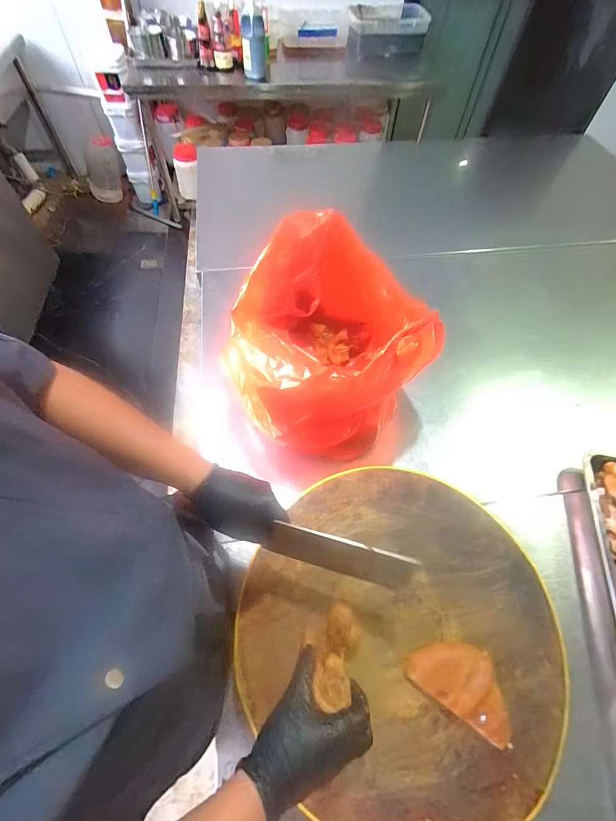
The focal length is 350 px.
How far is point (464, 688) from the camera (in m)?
0.472
